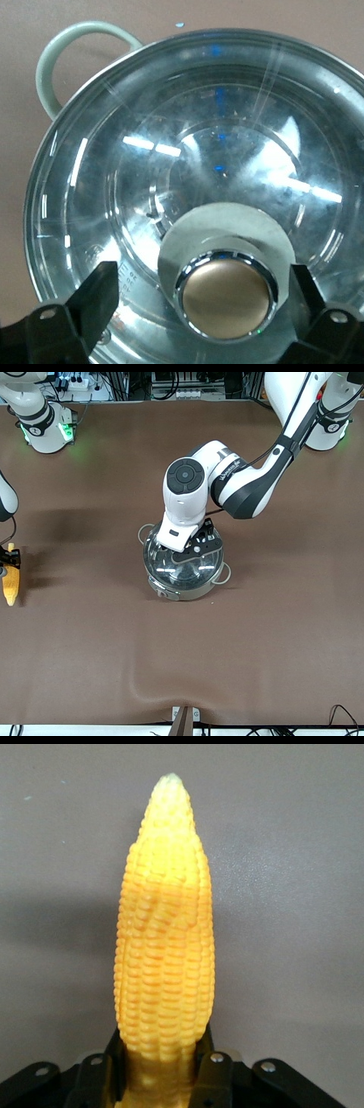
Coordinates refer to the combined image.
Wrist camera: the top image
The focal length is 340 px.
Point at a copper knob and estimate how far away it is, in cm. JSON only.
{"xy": [227, 295], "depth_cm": 13.9}
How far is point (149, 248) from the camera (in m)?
0.275
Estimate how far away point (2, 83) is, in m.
0.318
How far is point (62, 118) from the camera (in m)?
0.182
